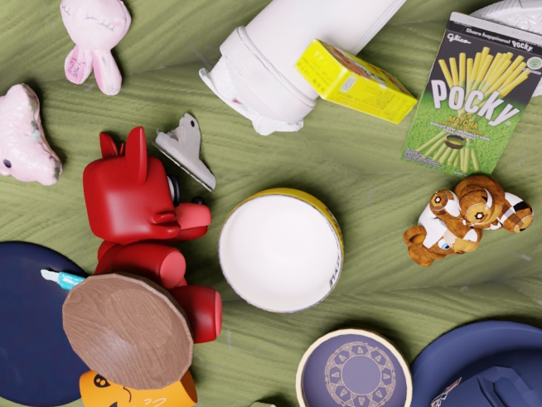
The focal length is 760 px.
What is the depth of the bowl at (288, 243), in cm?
72.1
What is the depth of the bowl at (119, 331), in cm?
64.0
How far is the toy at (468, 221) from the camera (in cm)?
68.5
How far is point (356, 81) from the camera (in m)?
0.607
